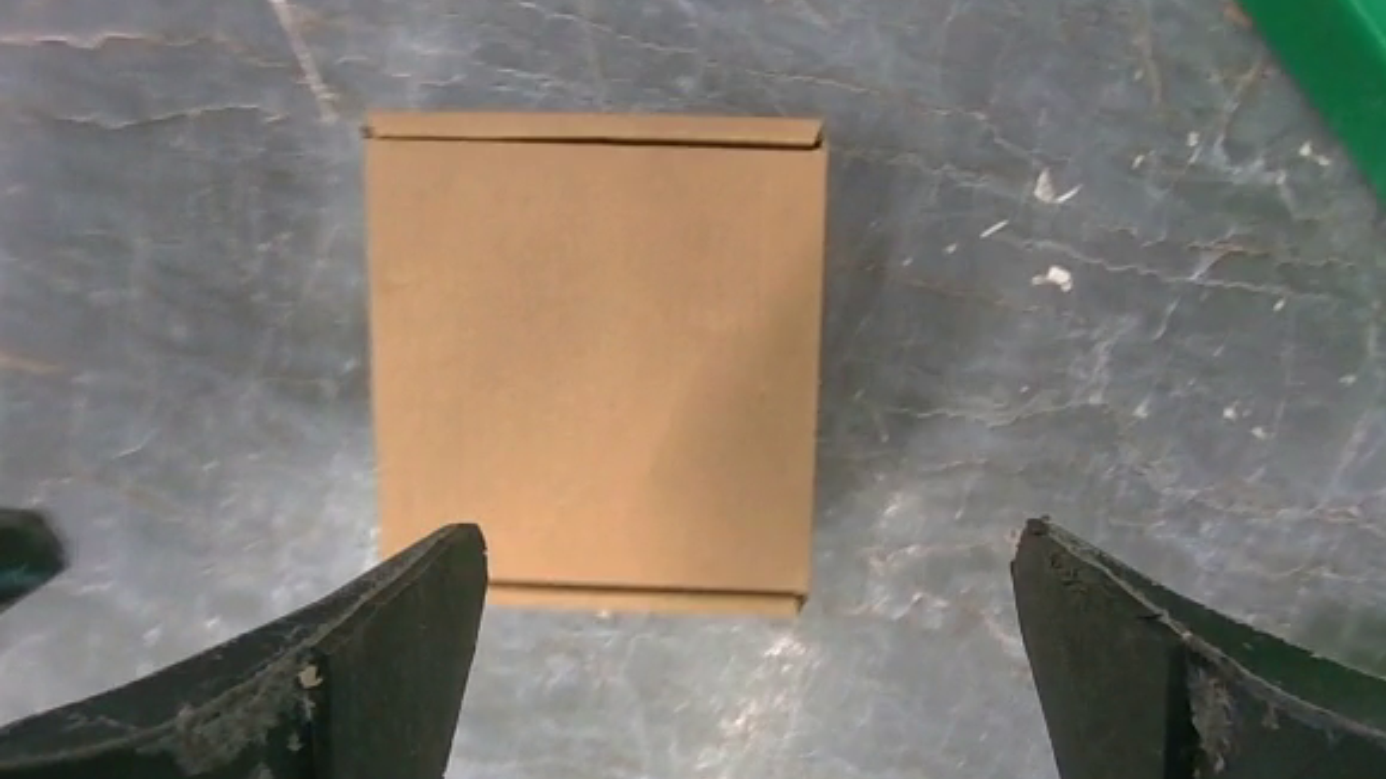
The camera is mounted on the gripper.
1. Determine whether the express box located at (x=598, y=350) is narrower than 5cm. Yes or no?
no
